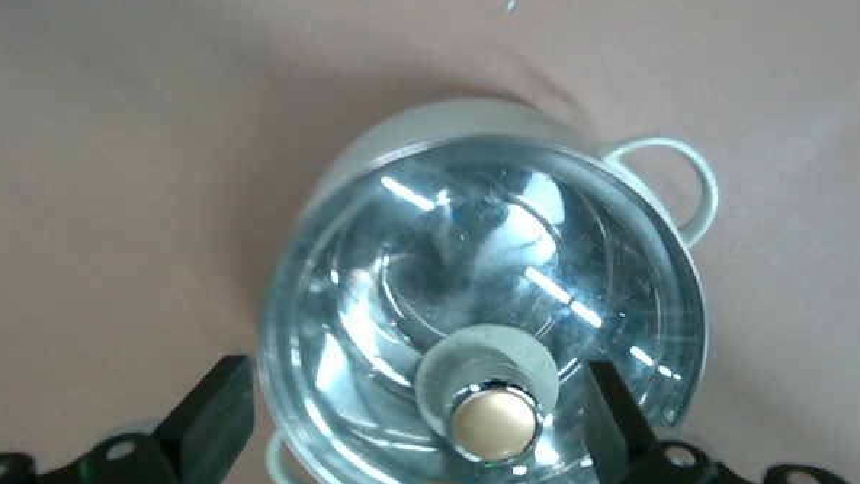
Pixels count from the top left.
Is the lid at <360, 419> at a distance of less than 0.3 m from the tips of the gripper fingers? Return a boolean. True
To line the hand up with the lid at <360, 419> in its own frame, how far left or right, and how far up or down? 0.043 m to the left, 0.087 m down
